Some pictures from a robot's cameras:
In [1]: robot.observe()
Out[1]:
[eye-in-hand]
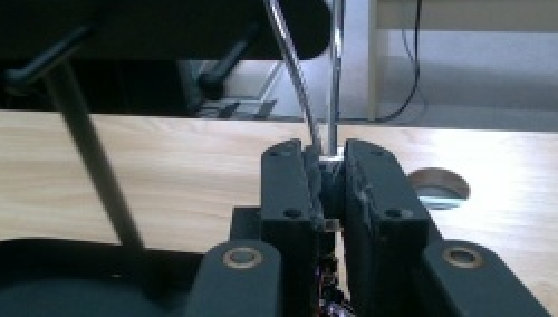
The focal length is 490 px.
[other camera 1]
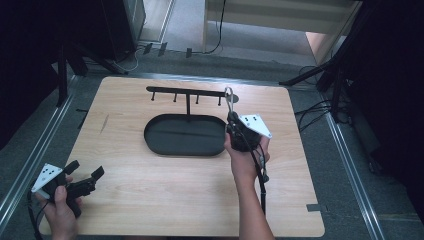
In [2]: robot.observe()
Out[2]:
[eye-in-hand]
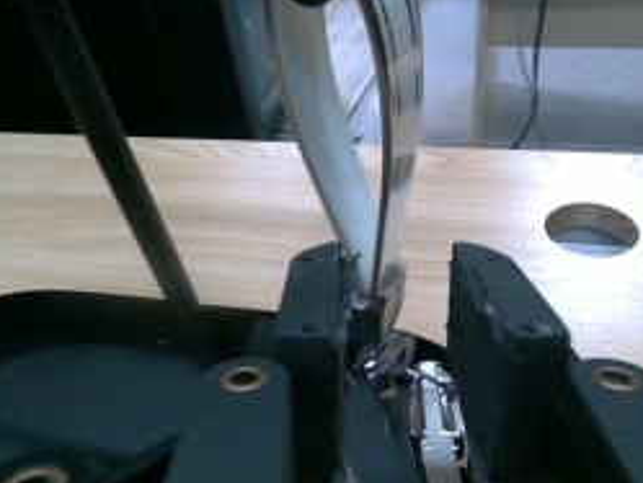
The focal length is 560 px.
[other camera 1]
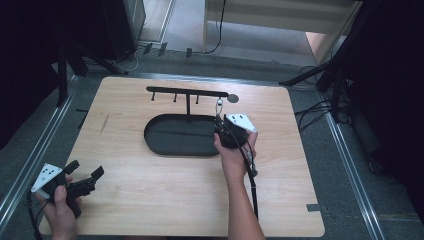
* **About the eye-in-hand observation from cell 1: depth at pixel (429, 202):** 35.5cm.
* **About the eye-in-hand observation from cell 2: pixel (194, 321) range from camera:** 23.8cm.
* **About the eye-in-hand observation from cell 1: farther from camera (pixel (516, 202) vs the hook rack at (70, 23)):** Pixel (516, 202).
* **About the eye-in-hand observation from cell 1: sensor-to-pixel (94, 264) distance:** 31.1cm.
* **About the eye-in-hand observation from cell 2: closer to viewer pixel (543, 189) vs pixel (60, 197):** Pixel (543, 189).
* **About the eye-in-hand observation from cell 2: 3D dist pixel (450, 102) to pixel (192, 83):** 79.0cm.
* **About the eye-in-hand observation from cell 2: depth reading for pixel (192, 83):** 145.4cm.
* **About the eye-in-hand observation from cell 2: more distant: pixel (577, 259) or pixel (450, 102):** Pixel (450, 102).
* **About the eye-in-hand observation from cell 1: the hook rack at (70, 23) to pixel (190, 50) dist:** 4.6cm.
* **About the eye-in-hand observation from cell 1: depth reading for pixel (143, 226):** 36.2cm.
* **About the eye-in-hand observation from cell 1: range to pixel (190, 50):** 16.4cm.
